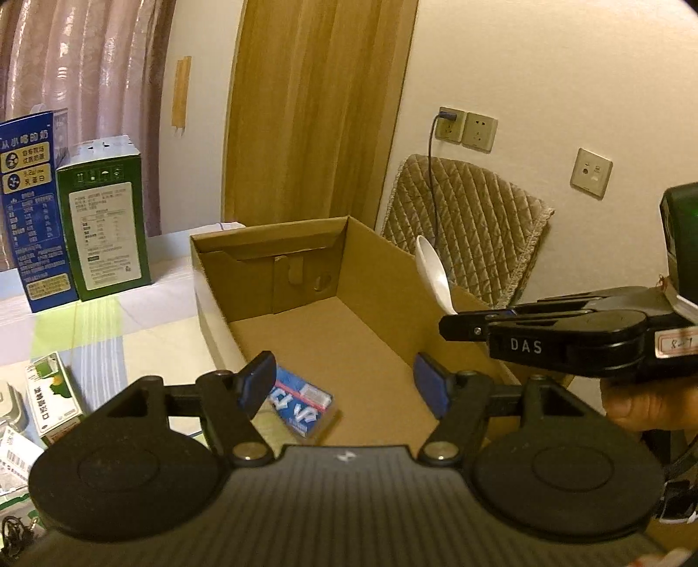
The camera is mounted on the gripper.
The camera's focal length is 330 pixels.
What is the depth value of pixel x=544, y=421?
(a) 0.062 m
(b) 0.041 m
a
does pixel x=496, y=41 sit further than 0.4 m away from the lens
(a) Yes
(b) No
a
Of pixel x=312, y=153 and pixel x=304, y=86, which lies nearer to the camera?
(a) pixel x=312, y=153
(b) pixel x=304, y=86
b
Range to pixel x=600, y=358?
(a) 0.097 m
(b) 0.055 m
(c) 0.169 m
a
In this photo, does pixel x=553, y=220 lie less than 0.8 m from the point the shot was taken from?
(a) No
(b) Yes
b
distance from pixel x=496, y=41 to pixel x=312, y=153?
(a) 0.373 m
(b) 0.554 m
b
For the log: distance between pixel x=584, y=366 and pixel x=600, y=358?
0.008 m
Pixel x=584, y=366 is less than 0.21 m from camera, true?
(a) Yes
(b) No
a
